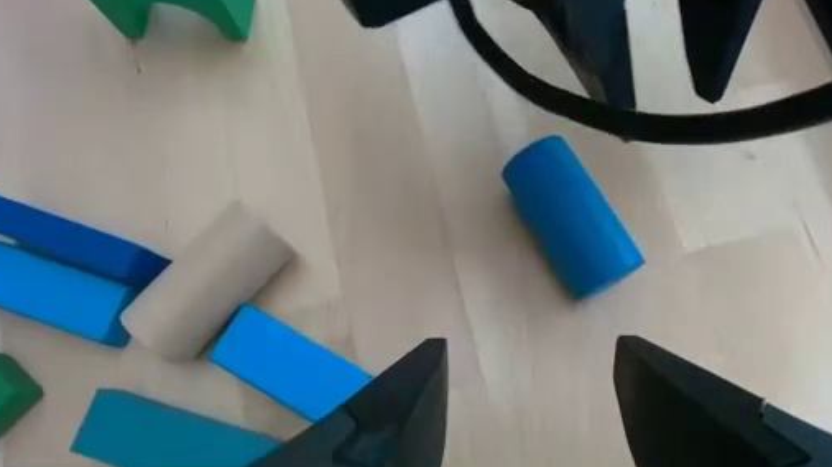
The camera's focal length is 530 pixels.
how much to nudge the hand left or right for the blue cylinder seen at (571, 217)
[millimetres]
right: 26

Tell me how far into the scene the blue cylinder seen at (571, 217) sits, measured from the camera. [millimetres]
205

